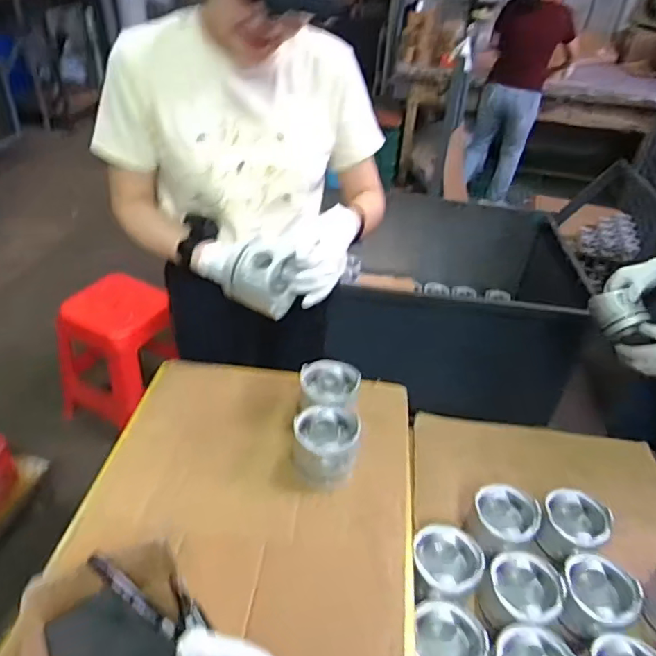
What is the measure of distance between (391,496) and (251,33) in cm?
70.8

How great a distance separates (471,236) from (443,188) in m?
0.52

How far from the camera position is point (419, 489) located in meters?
1.00

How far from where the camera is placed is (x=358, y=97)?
0.94m

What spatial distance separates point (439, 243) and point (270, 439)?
142.9 cm

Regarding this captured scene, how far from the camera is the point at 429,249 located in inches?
85.13

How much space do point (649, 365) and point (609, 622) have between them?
51.7 cm

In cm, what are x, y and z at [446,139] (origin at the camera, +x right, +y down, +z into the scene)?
(52.5, -83.2, 238.0)

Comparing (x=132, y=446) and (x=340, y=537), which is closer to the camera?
(x=340, y=537)

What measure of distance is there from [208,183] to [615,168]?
1513mm

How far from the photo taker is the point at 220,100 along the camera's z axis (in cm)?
84.9

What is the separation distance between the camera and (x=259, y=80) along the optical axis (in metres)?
0.86

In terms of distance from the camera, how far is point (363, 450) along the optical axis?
89.5cm

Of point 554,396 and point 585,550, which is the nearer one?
point 585,550

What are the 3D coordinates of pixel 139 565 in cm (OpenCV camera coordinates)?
(-22.7, 28.5, 64.7)

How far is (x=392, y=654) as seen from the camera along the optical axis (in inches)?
26.23

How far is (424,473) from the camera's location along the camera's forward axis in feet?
3.35

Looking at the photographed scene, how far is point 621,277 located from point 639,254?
1335mm

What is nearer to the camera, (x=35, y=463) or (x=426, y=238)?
(x=35, y=463)

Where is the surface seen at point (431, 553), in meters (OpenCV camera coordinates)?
(0.159, 0.347, 0.829)

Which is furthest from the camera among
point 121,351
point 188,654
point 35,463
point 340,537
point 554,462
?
point 121,351

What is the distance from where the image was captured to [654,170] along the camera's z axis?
2.17m

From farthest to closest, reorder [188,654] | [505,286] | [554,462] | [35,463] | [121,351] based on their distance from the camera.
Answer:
[505,286] → [121,351] → [35,463] → [554,462] → [188,654]
